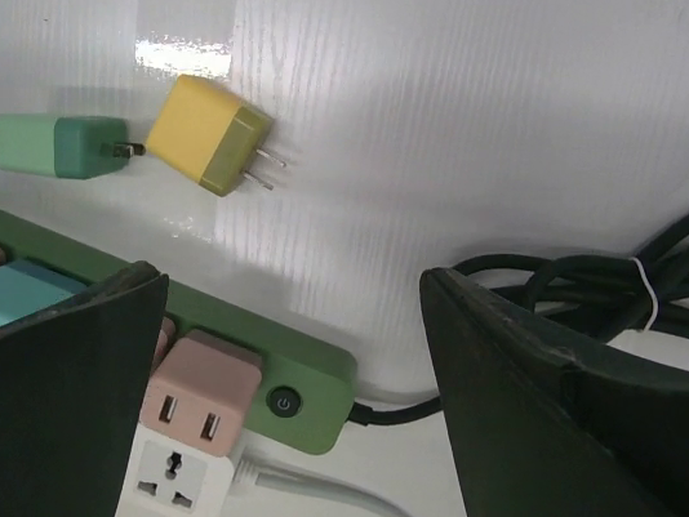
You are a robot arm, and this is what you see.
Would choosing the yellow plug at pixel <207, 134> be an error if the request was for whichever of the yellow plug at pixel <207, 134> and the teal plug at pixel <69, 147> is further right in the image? no
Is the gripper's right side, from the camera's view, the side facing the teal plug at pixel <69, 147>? no
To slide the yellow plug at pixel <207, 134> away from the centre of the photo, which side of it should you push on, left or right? right
